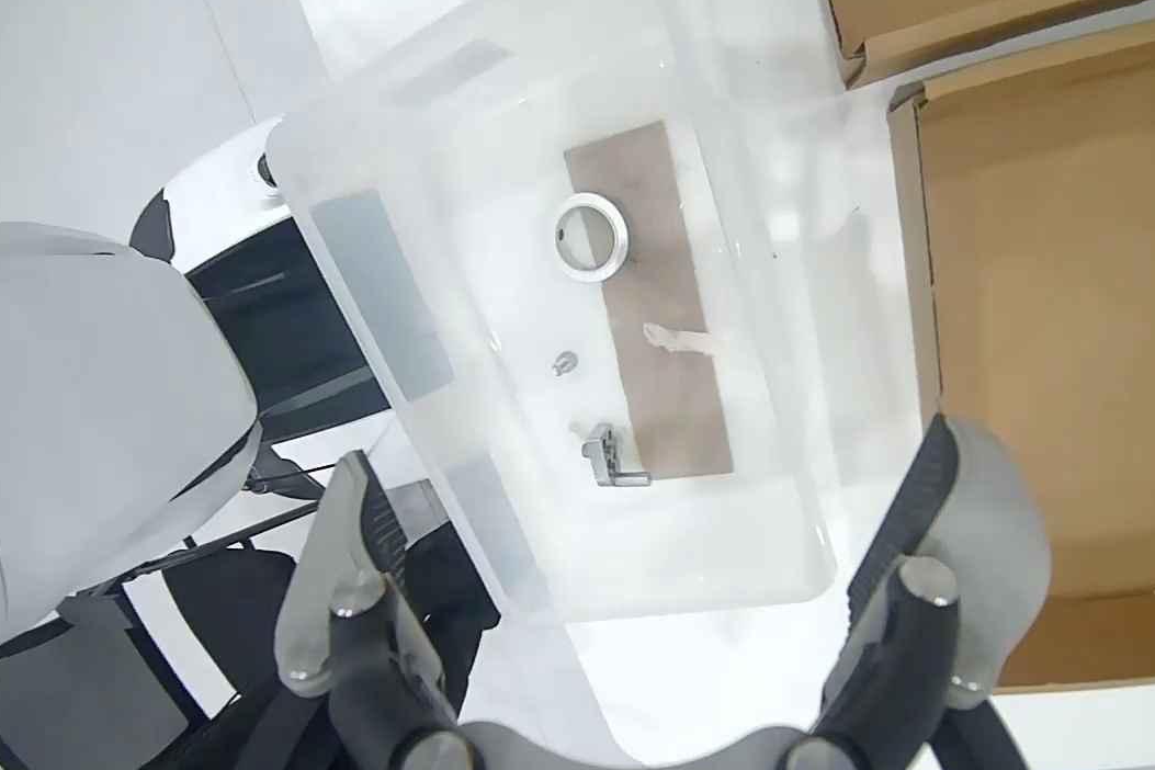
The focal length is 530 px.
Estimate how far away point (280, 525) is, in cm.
115.8
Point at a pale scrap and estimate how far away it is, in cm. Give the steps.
Pixel: (684, 338)
Endpoints: (644, 334), (717, 347)
Apparent span = √((717 − 644)² + (347 − 334)²) = 74 px
Real span ≈ 4.5 cm
Depth = focal length × real span / apparent span = 530 × 4.5 / 74 = 32.2 cm
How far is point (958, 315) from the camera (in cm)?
27.9
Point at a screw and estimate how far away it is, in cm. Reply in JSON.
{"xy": [563, 361], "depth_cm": 34.5}
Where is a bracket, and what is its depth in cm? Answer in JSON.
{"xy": [607, 460], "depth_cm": 34.9}
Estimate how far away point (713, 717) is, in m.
0.455
